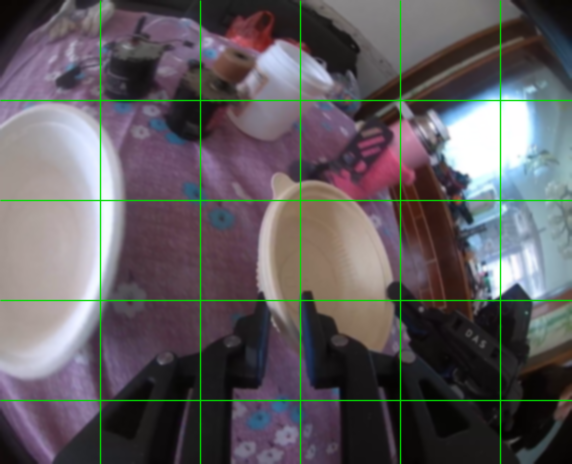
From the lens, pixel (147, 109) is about 16.3 centimetres away.
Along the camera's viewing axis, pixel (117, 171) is 8.3 centimetres out.
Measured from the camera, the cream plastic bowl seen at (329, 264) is 18.7 centimetres away.
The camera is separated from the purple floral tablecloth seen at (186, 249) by 15.6 centimetres.
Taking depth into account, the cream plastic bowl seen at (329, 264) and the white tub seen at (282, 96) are 17.2 centimetres apart.
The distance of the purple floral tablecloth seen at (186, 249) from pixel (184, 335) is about 6.4 centimetres.
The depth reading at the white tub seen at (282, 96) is 18.8 centimetres.
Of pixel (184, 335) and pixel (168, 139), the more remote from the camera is pixel (168, 139).
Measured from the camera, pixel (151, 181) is 15.0 centimetres away.
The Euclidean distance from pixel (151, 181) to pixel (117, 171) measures 7.2 centimetres.
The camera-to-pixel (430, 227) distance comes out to 78.5 centimetres.
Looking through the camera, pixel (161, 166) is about 16.0 centimetres away.
